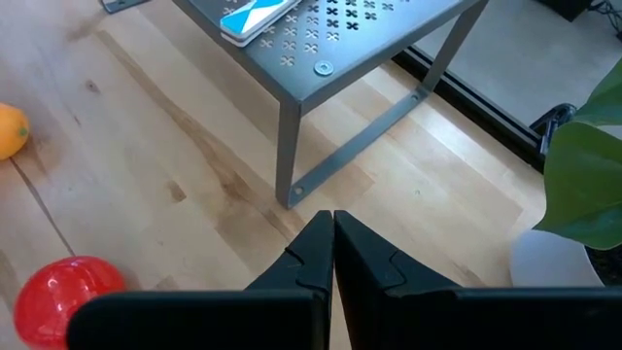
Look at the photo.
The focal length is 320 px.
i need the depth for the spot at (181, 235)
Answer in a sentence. The z-distance from the camera to the spot at (181, 235) is 0.244 meters.
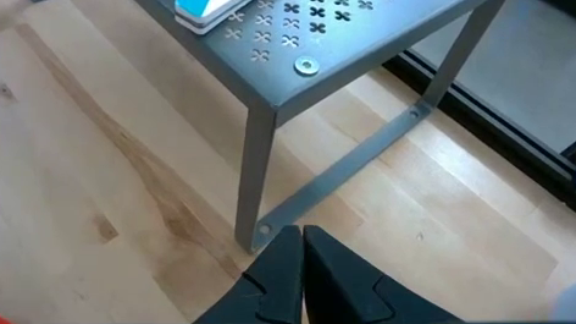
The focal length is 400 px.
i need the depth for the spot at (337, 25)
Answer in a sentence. The z-distance from the camera to the spot at (337, 25) is 0.172 meters.
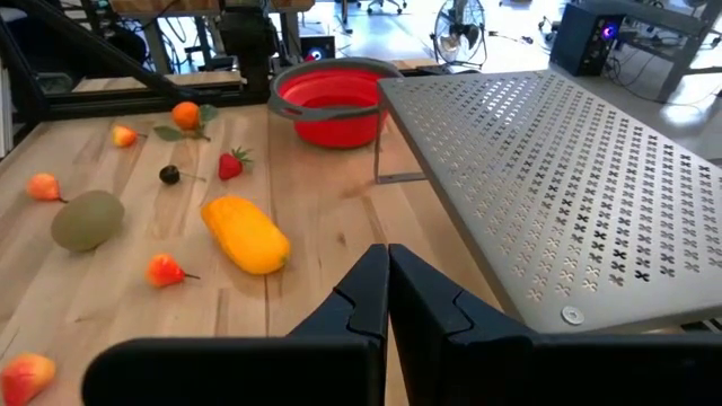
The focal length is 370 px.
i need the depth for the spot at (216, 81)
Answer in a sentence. The z-distance from the camera to the spot at (216, 81) is 0.730 meters.
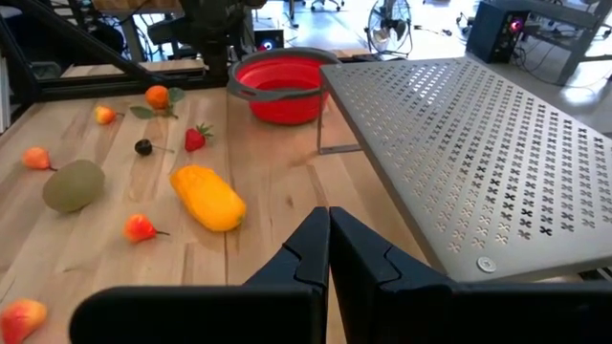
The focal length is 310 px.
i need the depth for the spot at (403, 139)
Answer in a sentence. The z-distance from the camera to the spot at (403, 139) is 0.272 meters.
